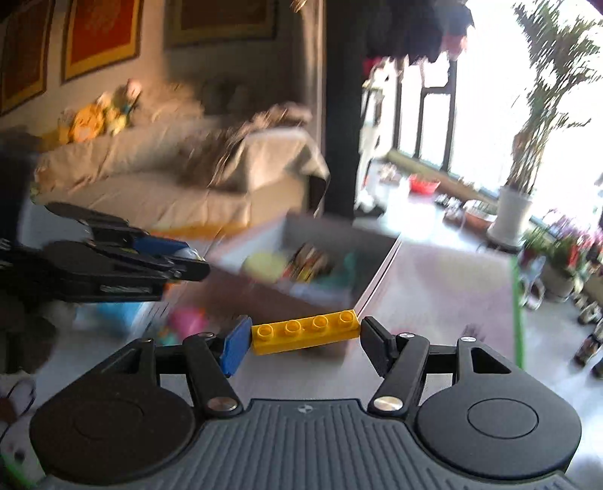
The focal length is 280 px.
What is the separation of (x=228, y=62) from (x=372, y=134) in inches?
42.04

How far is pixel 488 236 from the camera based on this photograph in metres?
1.716

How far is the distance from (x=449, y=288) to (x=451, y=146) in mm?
2973

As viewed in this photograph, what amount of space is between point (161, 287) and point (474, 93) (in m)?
3.113

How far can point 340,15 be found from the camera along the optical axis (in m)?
1.040

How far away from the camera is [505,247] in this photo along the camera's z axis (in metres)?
1.575

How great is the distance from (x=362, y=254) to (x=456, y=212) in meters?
2.020

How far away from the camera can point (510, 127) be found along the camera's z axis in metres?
1.786

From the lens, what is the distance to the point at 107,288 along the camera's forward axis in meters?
0.125

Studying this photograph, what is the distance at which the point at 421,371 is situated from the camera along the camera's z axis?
0.233 ft

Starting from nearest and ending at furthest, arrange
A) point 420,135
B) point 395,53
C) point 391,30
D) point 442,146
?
point 391,30, point 395,53, point 442,146, point 420,135

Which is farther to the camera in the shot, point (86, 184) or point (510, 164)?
point (510, 164)

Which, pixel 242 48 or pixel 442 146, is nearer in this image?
pixel 242 48

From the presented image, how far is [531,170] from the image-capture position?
135.8cm

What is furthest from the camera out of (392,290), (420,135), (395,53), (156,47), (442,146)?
(420,135)

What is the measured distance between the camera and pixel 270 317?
0.970ft

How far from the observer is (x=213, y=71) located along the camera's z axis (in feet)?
4.559

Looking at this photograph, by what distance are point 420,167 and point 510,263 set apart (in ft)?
10.093

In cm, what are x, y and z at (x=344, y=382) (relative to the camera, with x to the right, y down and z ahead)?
(4.0, 12.8, 25.9)

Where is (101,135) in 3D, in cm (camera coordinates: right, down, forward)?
(-131.1, -77.0, 134.0)

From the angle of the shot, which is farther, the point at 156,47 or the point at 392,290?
the point at 156,47

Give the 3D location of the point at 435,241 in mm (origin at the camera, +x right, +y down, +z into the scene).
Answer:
(883, -92, 1749)

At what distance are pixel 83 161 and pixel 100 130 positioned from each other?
0.230m
